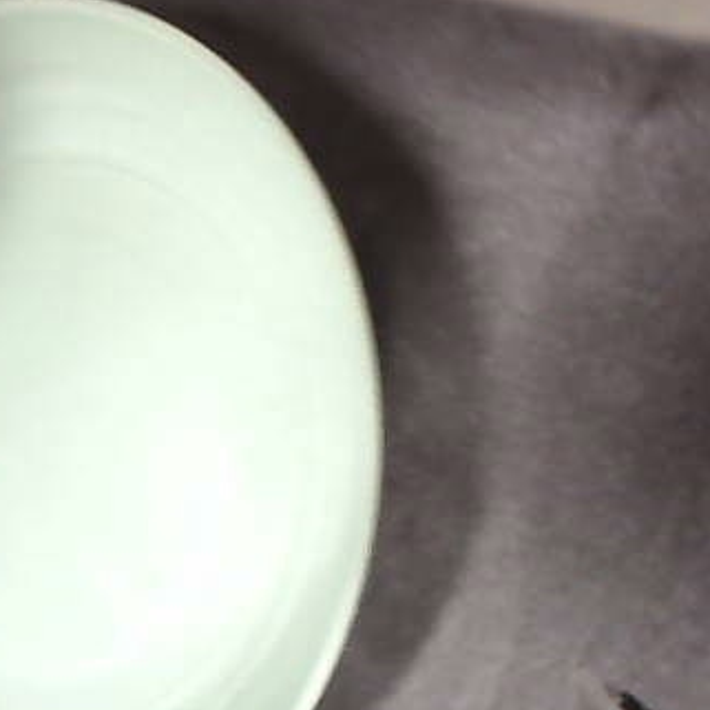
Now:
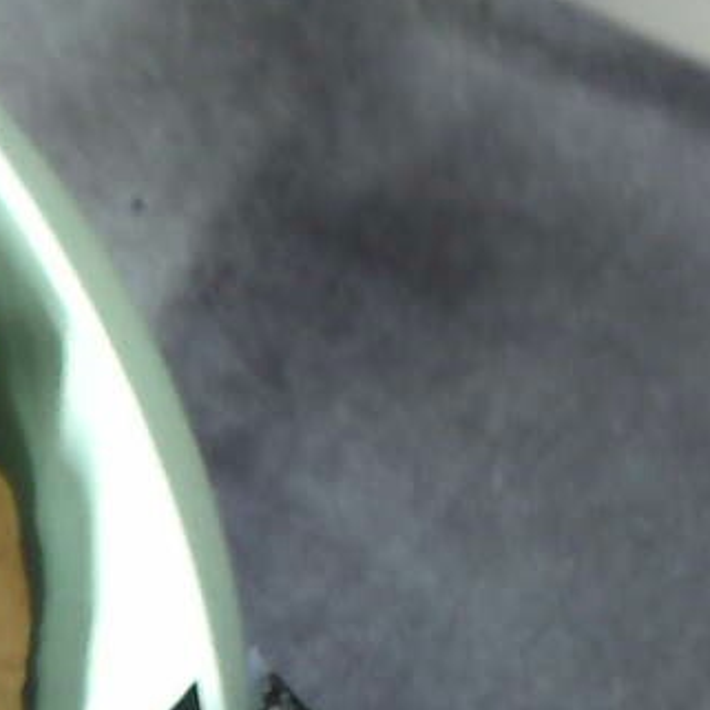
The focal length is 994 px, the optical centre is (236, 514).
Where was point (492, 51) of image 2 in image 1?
out of view
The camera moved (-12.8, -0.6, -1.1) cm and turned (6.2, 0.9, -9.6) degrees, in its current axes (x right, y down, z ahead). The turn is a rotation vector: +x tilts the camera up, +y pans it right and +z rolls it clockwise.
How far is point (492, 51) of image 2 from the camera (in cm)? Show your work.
In image 1: out of view, so can't triangulate
Estimated depth ≈ 28.0 cm
